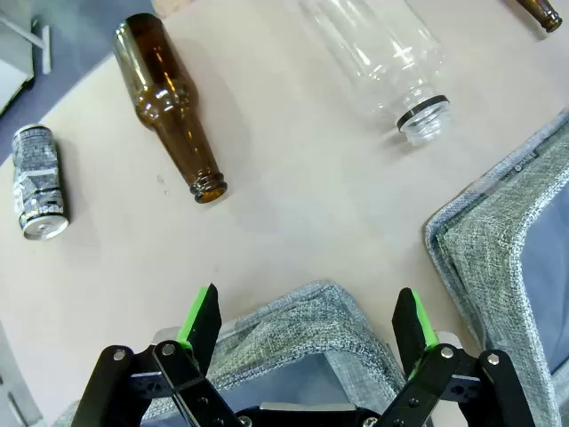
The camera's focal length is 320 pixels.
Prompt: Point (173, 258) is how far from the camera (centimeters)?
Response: Somewhere near 25.7cm.

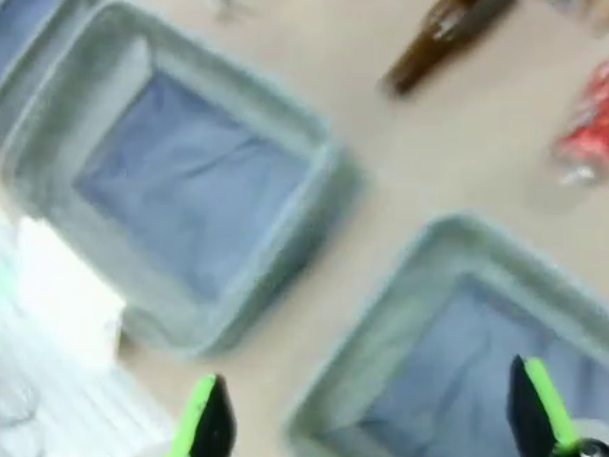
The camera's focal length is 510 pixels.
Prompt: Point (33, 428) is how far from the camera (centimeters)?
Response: Somewhere near 63.5cm.

